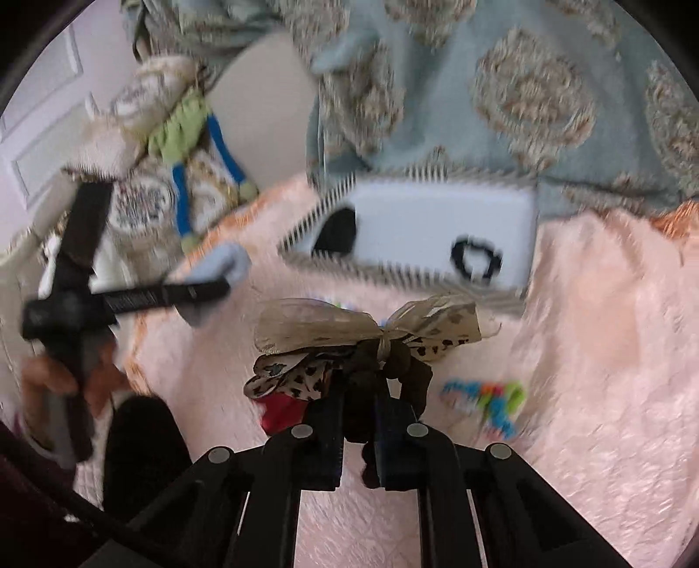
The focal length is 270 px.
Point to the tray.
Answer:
[437,271]

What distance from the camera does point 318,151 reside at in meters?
0.501

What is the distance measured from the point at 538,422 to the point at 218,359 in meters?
0.334

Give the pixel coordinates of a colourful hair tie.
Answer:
(489,402)

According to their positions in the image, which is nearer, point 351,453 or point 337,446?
point 337,446

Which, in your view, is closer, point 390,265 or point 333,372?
point 333,372

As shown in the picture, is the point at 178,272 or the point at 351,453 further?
the point at 178,272

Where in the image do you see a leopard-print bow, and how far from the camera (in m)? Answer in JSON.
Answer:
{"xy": [371, 337], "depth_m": 0.125}

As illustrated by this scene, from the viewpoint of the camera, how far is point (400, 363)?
0.119 m

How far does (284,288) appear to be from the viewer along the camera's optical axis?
1.170ft

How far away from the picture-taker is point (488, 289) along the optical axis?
0.210 metres

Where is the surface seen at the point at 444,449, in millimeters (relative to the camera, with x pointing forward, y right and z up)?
(68, 27, -40)

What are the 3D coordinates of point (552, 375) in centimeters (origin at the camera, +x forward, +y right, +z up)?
(15.7, 15.1, -4.9)

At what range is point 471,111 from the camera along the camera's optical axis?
314 mm

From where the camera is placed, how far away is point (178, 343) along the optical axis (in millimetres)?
327

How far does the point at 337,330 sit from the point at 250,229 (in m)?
0.500

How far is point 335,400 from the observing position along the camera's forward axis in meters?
0.097

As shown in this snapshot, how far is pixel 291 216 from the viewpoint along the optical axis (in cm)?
51.3

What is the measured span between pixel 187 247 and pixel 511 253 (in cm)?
71.2

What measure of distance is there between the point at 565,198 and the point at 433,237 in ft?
0.719
